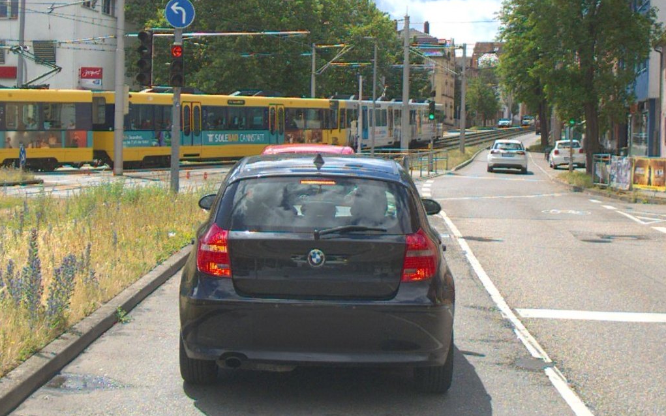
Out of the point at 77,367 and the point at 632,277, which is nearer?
the point at 77,367

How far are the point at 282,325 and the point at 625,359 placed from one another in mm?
3022

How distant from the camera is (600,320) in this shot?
31.7ft

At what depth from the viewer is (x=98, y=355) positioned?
24.8 ft

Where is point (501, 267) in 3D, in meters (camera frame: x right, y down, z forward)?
(2.12, 0.70, 13.62)

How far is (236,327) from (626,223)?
16.4 m

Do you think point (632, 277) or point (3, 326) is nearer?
point (3, 326)

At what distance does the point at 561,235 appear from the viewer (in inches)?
717

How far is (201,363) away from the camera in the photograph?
644 centimetres

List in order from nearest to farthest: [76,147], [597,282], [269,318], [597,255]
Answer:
[269,318] → [597,282] → [597,255] → [76,147]

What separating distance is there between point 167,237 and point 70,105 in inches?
1383

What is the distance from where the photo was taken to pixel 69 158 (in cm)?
4511

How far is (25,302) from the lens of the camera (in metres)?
7.76

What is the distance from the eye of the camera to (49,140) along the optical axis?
4449 cm

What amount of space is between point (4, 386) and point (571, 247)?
11.4 metres

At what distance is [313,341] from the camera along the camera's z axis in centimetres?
612

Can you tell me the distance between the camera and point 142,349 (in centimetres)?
779

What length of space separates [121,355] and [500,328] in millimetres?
3341

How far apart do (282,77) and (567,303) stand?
67.9 meters

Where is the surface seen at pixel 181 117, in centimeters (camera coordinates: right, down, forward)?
(-732, -414, 5016)

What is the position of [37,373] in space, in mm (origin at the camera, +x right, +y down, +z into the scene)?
(-1817, 969, 6427)

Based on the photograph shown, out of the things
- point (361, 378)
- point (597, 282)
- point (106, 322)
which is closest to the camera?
point (361, 378)

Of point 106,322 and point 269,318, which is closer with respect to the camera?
point 269,318
